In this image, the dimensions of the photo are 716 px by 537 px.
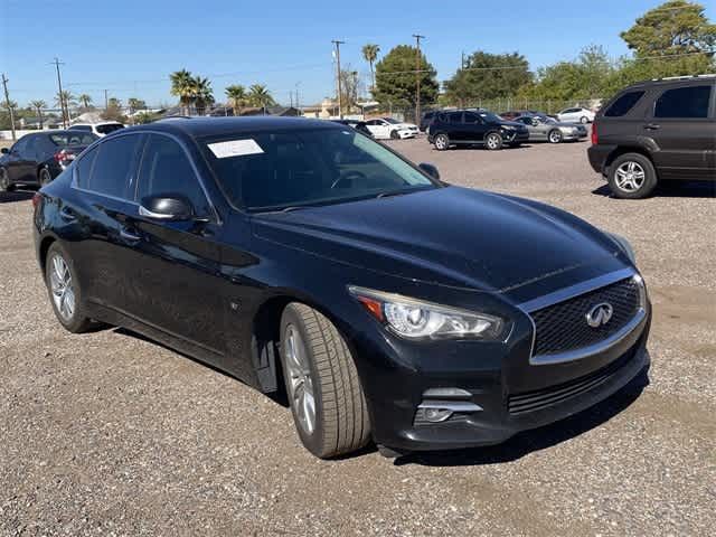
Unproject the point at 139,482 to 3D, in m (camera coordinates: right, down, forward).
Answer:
(-1.02, 1.00, 3.34)

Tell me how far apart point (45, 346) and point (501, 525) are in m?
3.92

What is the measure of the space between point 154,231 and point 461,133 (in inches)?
962

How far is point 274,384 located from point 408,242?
3.42 feet

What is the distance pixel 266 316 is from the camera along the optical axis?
350 centimetres

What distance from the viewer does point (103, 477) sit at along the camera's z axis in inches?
134

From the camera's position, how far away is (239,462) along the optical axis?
348 centimetres

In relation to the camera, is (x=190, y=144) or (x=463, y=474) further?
(x=190, y=144)

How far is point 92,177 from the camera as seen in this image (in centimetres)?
518

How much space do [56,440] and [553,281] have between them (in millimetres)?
2702

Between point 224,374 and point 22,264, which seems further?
point 22,264

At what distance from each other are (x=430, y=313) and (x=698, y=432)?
1642mm

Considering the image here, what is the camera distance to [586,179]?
14.7 metres

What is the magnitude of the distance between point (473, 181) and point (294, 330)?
12654 mm

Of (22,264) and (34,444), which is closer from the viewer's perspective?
(34,444)

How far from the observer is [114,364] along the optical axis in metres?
4.92

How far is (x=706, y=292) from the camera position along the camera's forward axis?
6.05m

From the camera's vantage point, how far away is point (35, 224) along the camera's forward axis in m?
5.86

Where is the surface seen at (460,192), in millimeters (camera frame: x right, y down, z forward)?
(629, -464, 4418)

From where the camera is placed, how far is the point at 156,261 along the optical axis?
13.7ft

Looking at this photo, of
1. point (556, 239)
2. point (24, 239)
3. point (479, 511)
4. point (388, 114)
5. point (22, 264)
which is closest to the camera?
point (479, 511)

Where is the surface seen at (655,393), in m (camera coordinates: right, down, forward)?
(1.66, 0.70, 4.02)

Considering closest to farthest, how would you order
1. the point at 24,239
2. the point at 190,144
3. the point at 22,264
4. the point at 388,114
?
1. the point at 190,144
2. the point at 22,264
3. the point at 24,239
4. the point at 388,114
